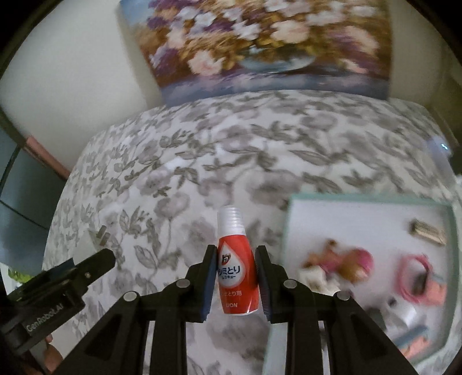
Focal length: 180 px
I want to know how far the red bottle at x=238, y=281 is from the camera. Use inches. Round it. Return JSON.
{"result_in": 4}
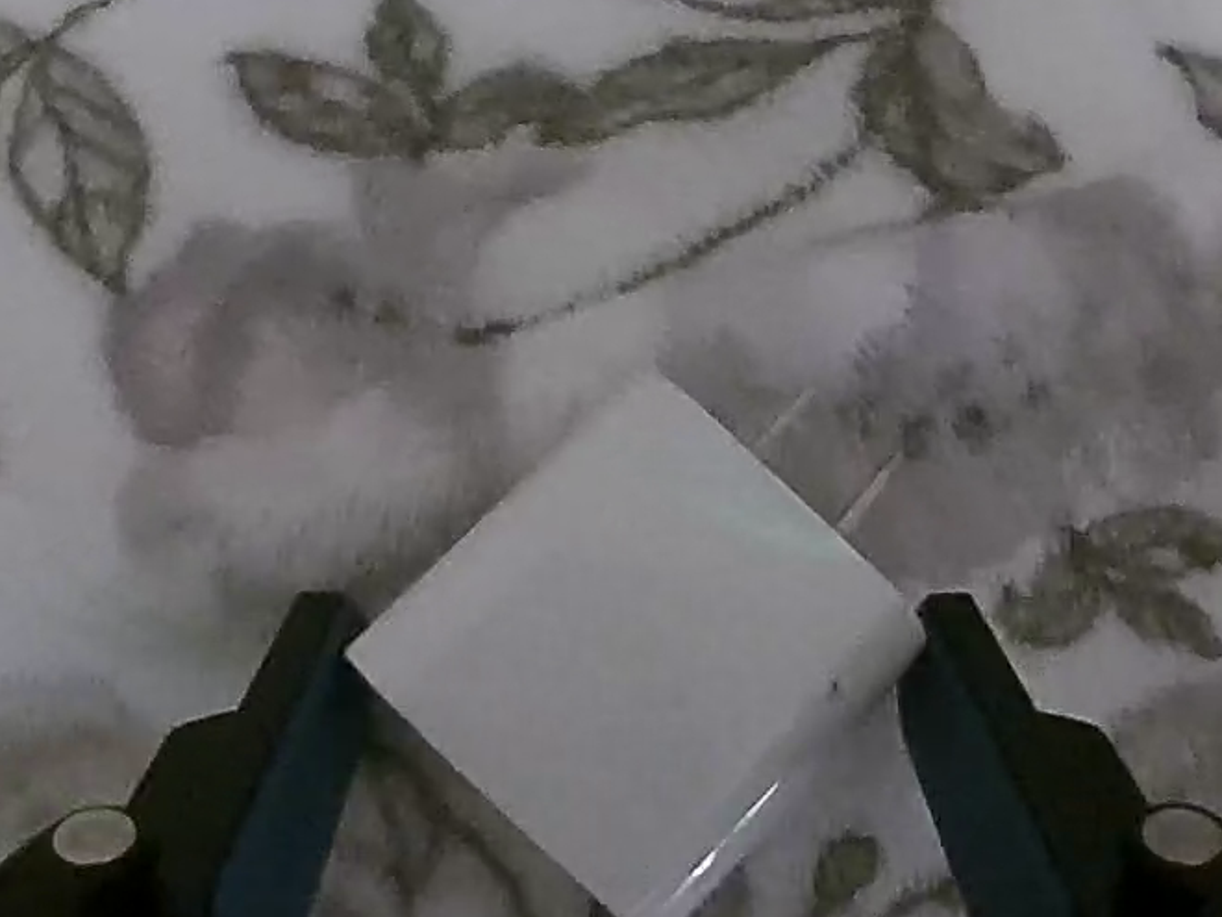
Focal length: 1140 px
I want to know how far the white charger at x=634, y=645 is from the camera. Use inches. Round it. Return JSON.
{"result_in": 4}
